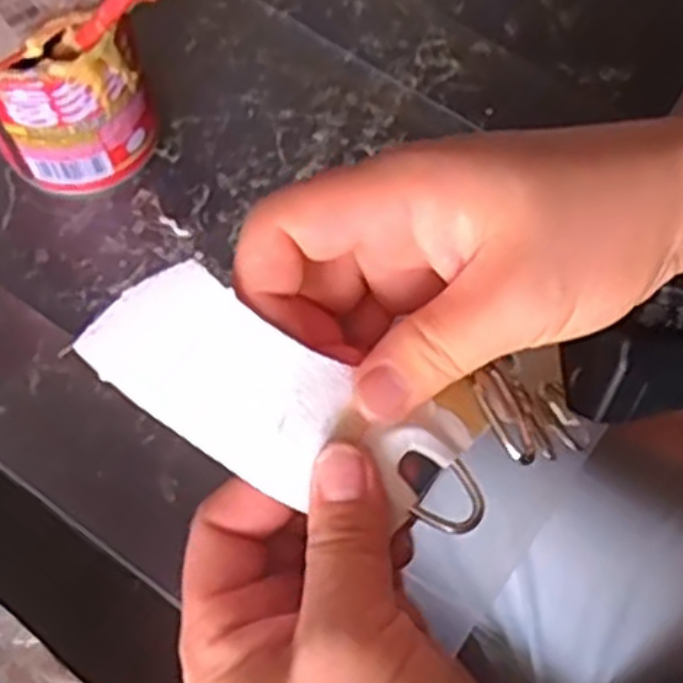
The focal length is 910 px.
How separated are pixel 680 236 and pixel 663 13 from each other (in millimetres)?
232

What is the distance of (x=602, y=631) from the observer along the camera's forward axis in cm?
45.6

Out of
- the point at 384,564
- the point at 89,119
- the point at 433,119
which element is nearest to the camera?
the point at 384,564

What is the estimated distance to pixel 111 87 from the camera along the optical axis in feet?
1.123

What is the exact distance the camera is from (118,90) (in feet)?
1.133

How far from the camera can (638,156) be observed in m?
0.220

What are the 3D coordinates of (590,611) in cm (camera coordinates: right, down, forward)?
(13.0, 14.1, 46.0)

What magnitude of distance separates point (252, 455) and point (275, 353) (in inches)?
1.05

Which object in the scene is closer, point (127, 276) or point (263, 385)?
point (263, 385)

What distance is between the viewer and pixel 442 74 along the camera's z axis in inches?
15.84

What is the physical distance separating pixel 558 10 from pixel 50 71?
0.230 metres

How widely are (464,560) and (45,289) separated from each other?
25.8cm

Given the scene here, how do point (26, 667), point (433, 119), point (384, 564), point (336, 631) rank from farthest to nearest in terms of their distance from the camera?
1. point (433, 119)
2. point (26, 667)
3. point (384, 564)
4. point (336, 631)

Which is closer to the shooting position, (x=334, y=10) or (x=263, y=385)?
(x=263, y=385)

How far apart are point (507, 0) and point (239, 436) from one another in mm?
285

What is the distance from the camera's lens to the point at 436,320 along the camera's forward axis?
8.97 inches

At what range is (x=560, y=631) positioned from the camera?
464 mm

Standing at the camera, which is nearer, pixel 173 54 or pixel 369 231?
pixel 369 231

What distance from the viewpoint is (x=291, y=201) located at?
227 mm

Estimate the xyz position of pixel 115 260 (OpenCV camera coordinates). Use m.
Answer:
(-0.089, -0.031, 0.369)

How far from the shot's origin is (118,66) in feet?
1.110

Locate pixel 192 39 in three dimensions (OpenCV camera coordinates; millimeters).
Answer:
(-65, -133, 416)

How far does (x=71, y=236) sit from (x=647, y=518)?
0.308 metres
